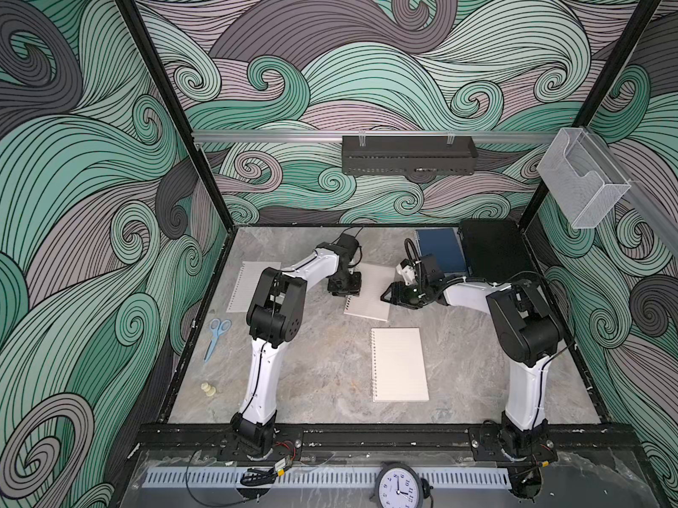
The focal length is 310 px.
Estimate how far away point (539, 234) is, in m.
1.18
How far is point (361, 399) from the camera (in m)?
0.82
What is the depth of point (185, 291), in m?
0.98
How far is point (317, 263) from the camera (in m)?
0.69
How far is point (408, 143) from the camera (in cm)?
96.6
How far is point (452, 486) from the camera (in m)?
0.70
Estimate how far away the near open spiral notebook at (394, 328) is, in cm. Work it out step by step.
Edges: (371, 328), (417, 327)
Physical span ≈ 14.3 cm
Span in the image = sqrt((417 - 371)^2 + (328 - 327)^2) = 46 px
Depth = focal length * physical span / span in the image = 310 * 14.3 / 46 = 96.4 cm
